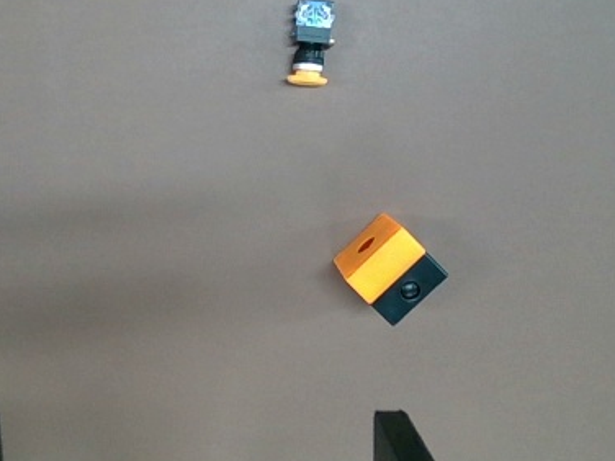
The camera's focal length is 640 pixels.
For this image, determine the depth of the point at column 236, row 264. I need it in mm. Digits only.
651
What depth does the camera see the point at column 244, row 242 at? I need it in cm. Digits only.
64.7
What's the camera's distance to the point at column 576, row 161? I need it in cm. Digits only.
67.1
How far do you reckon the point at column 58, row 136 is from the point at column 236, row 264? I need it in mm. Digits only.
221
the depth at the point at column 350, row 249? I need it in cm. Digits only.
64.6
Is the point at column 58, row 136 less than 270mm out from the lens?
No
